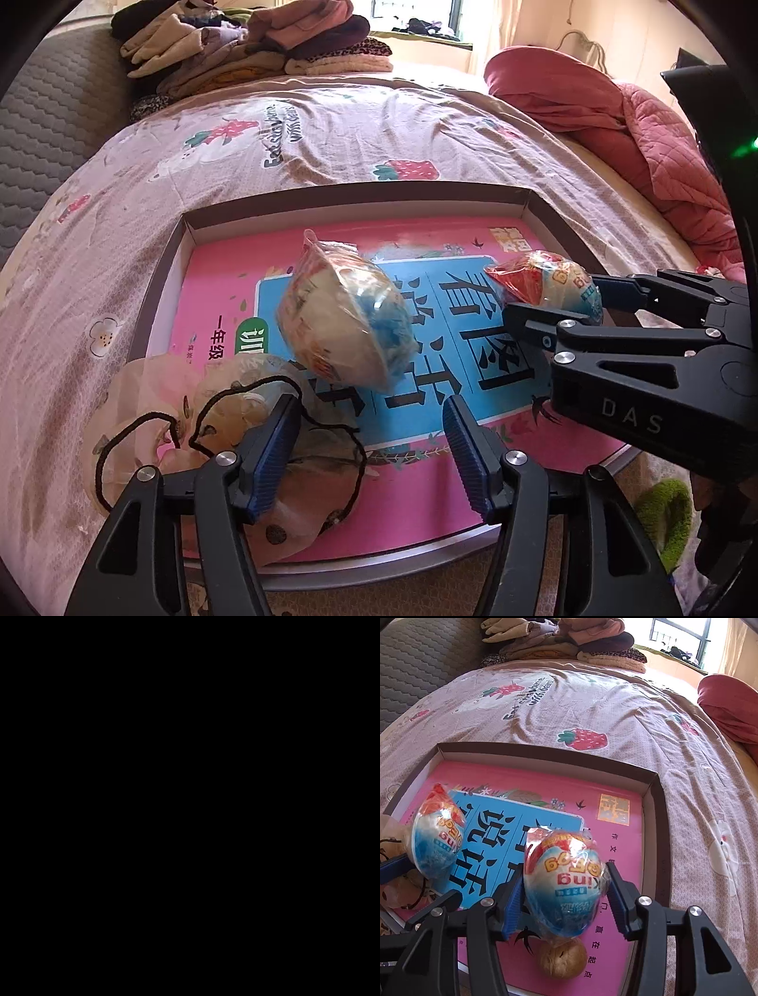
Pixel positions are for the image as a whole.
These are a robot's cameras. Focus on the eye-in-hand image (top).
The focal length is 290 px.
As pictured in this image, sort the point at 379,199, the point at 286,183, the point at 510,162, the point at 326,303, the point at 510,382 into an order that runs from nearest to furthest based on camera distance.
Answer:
1. the point at 326,303
2. the point at 510,382
3. the point at 379,199
4. the point at 286,183
5. the point at 510,162

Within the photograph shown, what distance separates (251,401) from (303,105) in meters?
0.491

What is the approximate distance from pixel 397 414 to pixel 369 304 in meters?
0.061

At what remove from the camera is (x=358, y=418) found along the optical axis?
0.131 m

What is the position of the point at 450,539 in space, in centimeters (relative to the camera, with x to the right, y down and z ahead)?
(3.3, 9.3, 9.8)

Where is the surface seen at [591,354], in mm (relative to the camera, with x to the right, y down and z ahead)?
(68, 9, 73)

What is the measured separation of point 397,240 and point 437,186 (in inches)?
2.43

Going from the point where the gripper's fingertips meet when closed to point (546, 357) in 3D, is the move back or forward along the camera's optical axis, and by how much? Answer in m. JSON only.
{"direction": "forward", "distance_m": 0.025}

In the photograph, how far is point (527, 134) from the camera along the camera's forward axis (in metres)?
0.400

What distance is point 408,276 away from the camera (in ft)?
0.605

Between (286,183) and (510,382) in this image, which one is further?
(286,183)

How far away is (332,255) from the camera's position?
0.356ft

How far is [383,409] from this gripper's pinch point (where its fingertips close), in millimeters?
8

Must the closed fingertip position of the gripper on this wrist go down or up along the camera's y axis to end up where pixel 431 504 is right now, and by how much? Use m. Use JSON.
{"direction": "down", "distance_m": 0.044}

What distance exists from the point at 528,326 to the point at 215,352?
0.165 m

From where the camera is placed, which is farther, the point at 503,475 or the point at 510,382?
the point at 510,382

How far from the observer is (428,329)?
0.532 feet

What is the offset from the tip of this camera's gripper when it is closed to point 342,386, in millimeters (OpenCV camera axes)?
(-15, -5, 9)

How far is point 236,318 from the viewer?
16.1 cm

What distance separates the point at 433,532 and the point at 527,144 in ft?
1.743

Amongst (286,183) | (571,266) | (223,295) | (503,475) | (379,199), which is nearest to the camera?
(503,475)

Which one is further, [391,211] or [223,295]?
[391,211]

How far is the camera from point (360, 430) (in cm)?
12.8

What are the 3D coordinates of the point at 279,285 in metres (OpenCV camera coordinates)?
(-0.060, -0.025, 0.176)

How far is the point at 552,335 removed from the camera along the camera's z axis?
0.367 ft

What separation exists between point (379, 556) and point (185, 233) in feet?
0.775

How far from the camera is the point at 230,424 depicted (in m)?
0.094
